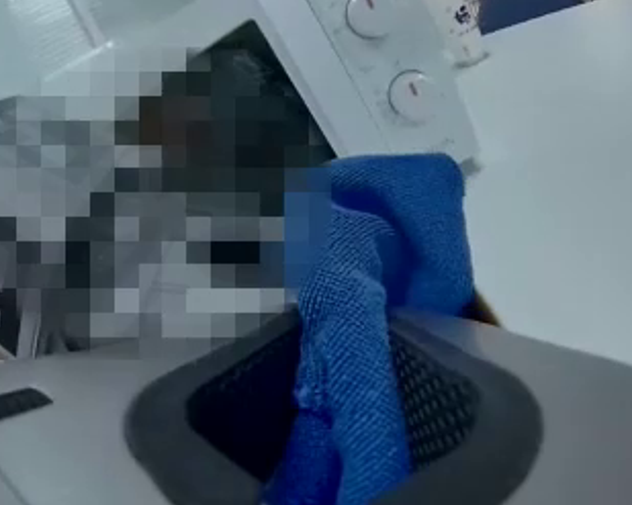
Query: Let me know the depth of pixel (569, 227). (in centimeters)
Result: 17 cm
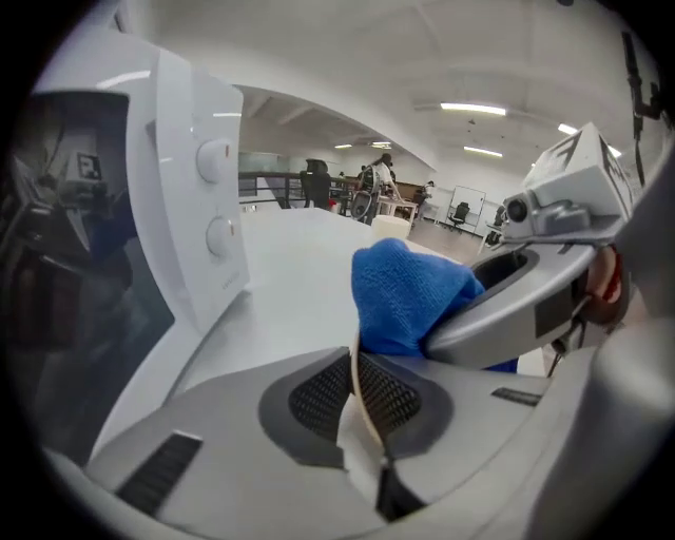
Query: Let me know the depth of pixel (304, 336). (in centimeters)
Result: 17 cm
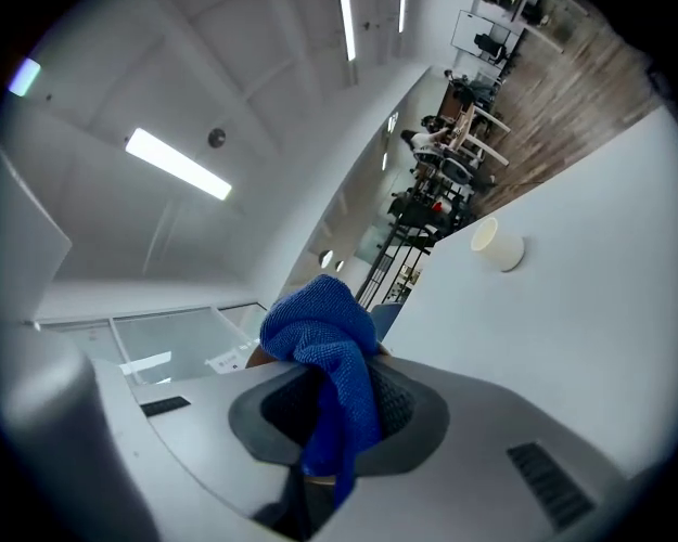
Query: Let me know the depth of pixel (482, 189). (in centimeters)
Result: 159 cm
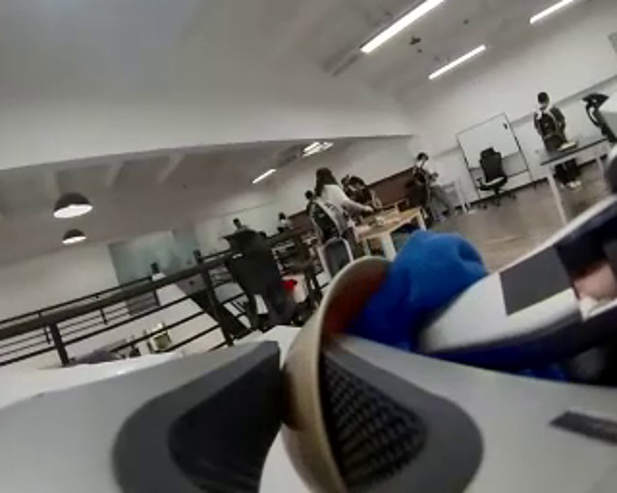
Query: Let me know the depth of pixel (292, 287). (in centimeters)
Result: 215 cm
